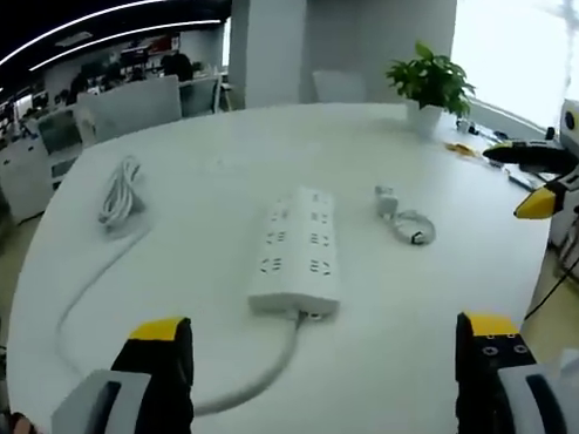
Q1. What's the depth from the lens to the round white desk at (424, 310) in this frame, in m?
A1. 0.241 meters

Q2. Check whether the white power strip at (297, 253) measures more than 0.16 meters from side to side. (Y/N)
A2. N

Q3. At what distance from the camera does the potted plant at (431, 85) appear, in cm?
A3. 75.2 centimeters

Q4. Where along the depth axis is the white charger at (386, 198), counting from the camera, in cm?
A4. 37.6 centimeters

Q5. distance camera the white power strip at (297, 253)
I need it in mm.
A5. 267 millimeters

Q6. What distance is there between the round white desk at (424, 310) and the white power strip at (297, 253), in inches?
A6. 6.2 inches

